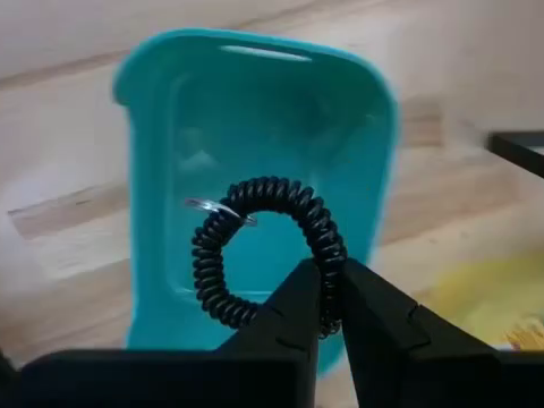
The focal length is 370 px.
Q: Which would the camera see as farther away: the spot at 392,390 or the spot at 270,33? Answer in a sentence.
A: Checking the spot at 392,390 against the spot at 270,33, the farther from the camera turns out to be the spot at 270,33.
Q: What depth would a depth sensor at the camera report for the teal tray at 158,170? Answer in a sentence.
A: The camera's distance to the teal tray at 158,170 comes out to 179 mm.
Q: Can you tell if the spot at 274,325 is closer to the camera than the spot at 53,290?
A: yes
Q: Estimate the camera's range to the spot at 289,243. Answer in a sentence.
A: Along the camera's viewing axis, the spot at 289,243 is 210 mm out.
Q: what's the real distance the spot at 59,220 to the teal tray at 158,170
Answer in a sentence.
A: The direct distance between the spot at 59,220 and the teal tray at 158,170 works out to 61 mm.
